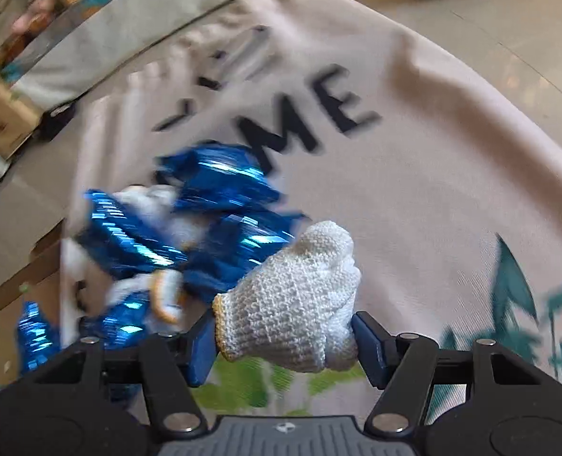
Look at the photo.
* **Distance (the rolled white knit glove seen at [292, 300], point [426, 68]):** 0.296 m
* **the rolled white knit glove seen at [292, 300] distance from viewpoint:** 0.118 m
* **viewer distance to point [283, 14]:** 0.435 m
